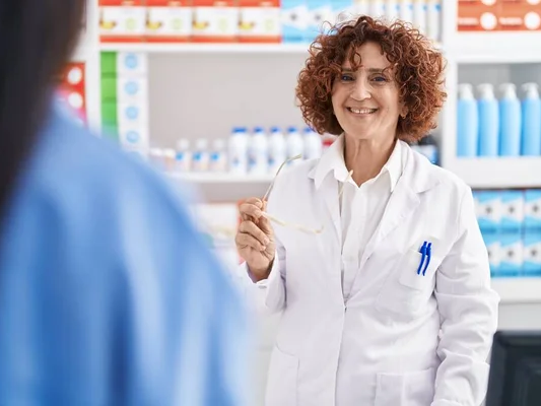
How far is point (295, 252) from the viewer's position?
6.37 feet

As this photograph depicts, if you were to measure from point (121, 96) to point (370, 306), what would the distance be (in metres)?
1.64

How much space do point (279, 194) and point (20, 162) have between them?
5.55 feet

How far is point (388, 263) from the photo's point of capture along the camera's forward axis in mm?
1853

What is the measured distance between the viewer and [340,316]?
6.10 feet

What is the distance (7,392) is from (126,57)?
2.86 m

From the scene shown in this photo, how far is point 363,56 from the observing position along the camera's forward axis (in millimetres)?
1965

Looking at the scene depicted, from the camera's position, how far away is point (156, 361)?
1.26ft

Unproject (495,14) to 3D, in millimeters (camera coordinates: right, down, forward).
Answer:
(917, -767, 3213)

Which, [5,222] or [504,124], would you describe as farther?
[504,124]

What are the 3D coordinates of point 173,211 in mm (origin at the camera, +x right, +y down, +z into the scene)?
(-49, 4, 394)

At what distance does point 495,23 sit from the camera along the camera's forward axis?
10.6 ft

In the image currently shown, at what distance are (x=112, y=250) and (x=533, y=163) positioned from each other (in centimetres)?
308

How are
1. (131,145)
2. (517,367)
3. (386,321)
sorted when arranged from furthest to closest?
(386,321), (517,367), (131,145)

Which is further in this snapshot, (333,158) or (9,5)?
(333,158)

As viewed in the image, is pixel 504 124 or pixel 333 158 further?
pixel 504 124

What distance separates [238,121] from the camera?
3.51 m

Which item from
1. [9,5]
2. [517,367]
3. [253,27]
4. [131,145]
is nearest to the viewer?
[9,5]

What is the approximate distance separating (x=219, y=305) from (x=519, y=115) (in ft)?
9.81

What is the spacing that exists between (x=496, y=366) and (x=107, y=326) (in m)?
0.69

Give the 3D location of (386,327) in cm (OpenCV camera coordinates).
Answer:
(27, 29, 185)

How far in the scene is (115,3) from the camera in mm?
3108

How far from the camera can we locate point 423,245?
6.05ft
